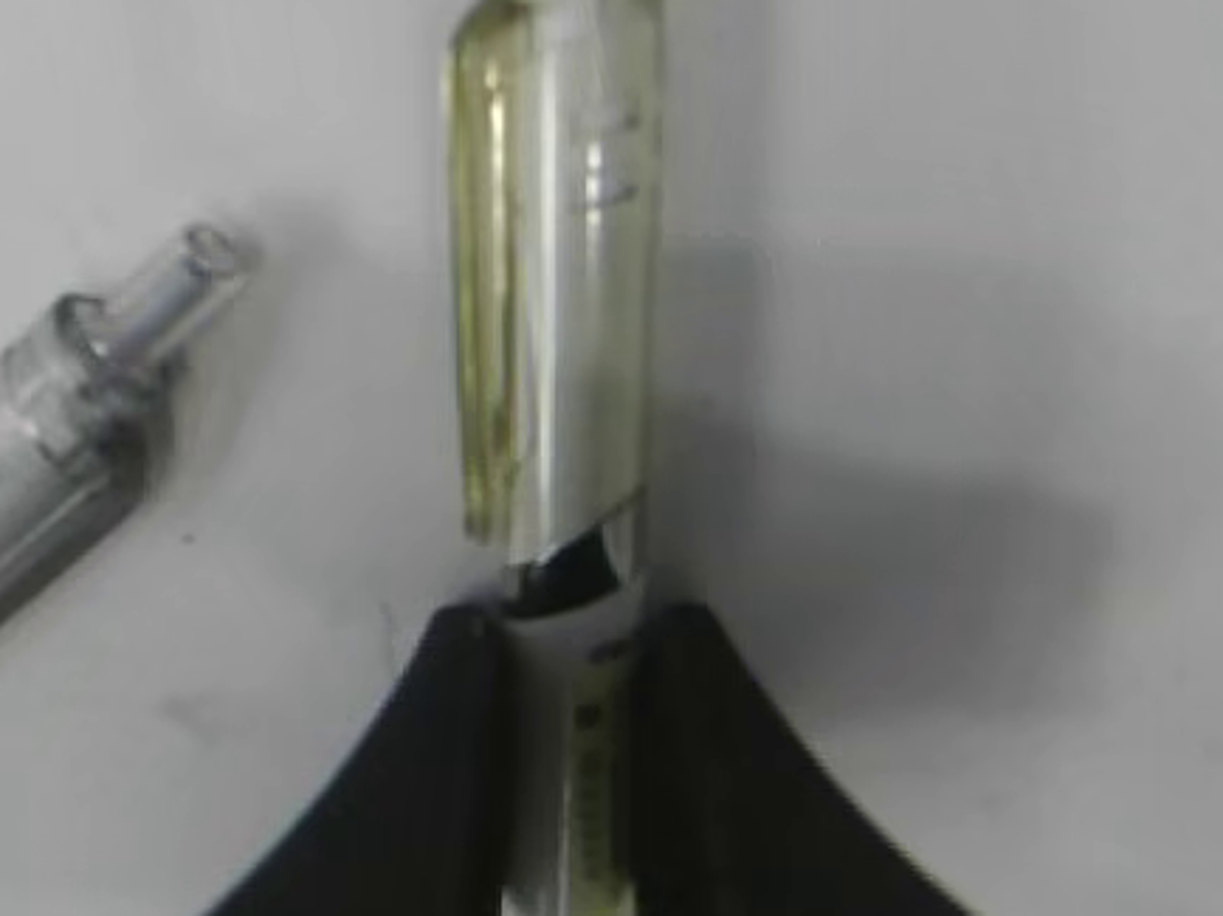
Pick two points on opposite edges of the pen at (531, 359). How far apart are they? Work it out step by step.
Real size ≈ 1.5 cm
Edge pixels: (457, 359), (649, 359)
Size in pixels = 649 - 457 = 192 px
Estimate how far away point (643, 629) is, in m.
0.112
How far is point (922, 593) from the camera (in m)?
0.117
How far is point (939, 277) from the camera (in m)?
0.108
